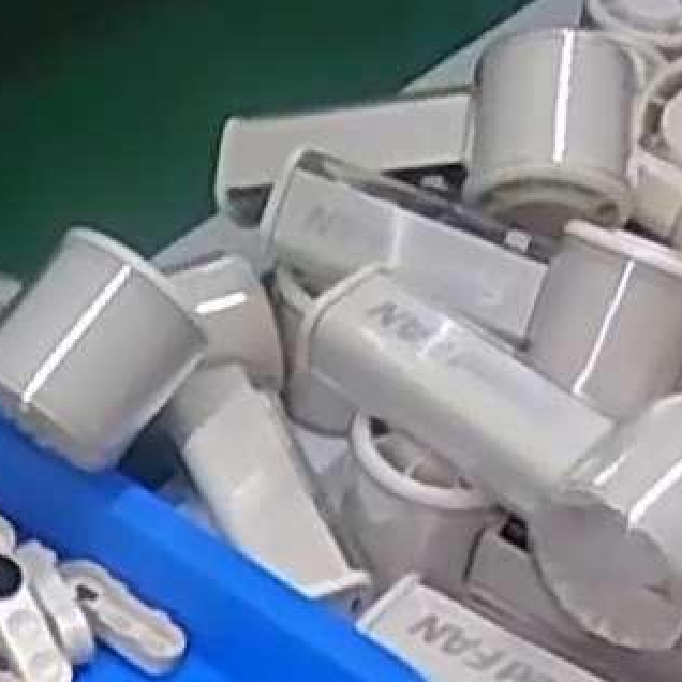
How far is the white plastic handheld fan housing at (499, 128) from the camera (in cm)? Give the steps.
Endpoints: (227, 122), (636, 143)
True size ≈ 14.2 cm
Size in pixels = √((636 - 227)² + (143 - 122)²) = 410 px
Focal length ≈ 1660 px
Depth = focal length × true size / size in pixels = 1660 × 14.2 / 410 = 57.5 cm
